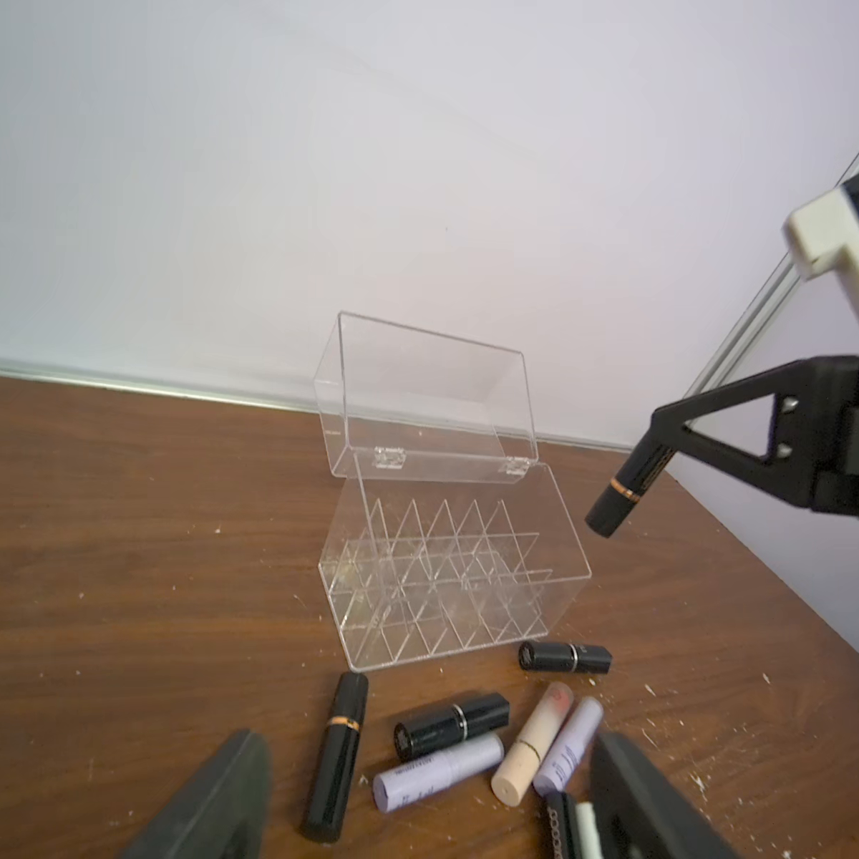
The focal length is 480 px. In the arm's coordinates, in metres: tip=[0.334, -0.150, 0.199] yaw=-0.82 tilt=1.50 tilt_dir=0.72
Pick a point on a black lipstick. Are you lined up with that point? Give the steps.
Black lipstick: at (623, 500)
Spot straight below the gripper: below the picture
Error right in the picture ≈ 0.139 m
Error up in the picture ≈ 0.183 m
Picture right, in the arm's axes = (cos(yaw), sin(yaw)) = (cos(-0.82), sin(-0.82)) = (0.682, -0.731)
Picture up, in the arm's axes = (-sin(yaw), cos(yaw)) = (0.731, 0.682)
Move = error right * picture right + error up * picture up = 0.139 * (0.682, -0.731) + 0.183 * (0.731, 0.682) = (0.229, 0.023) m
Goal = tip + move = (0.334, -0.150) + (0.229, 0.023) = (0.563, -0.127) m
Distance to move = sqrt(0.229^2 + 0.023^2) = 0.230 m
Lined up (within 0.02 m)? 0.230 >= 0.02, so no
